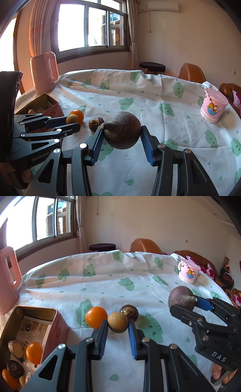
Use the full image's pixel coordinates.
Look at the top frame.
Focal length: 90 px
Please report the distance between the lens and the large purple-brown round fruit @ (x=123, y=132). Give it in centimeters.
approximately 9.4 centimeters
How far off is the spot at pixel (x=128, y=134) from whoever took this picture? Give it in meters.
approximately 0.094 meters
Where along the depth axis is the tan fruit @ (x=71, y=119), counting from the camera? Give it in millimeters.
approximately 150 millimeters
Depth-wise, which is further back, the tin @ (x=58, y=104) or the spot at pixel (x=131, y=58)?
the spot at pixel (x=131, y=58)
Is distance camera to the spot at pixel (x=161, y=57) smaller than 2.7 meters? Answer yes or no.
yes
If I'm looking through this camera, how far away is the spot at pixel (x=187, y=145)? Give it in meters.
approximately 0.143 meters
